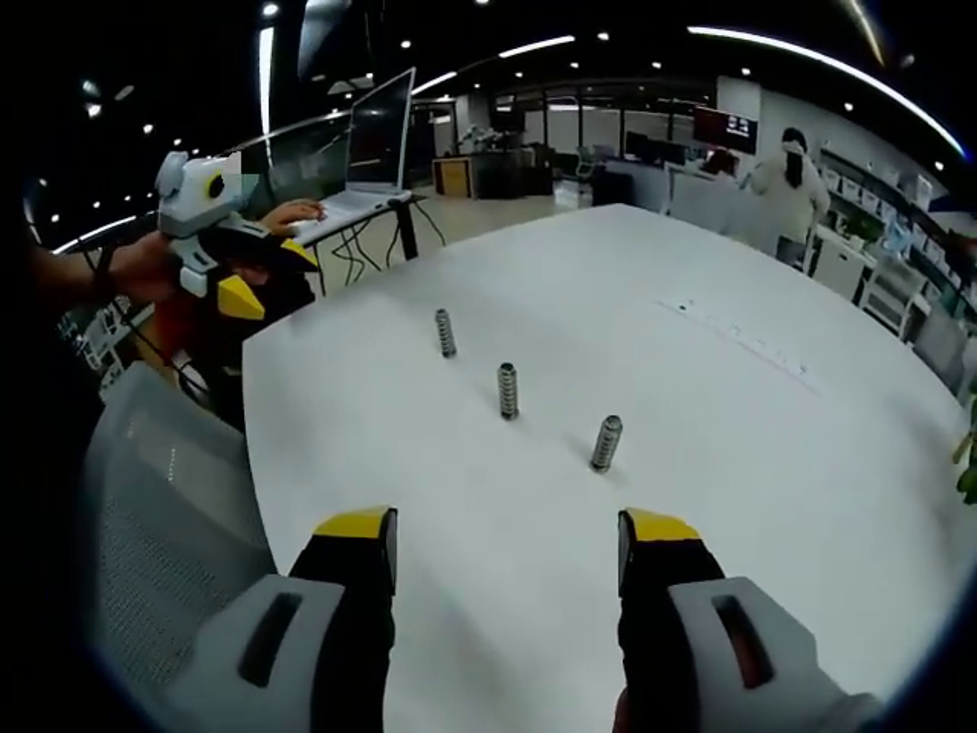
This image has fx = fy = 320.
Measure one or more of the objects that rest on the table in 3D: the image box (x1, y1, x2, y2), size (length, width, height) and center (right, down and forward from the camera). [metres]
- metal spring: [591, 415, 623, 473]; [0.015, 0.008, 0.056]; [0.087, 0.061, 0.226] m
- metal spring: [498, 362, 519, 420]; [0.016, 0.007, 0.056]; [0.017, 0.026, 0.278] m

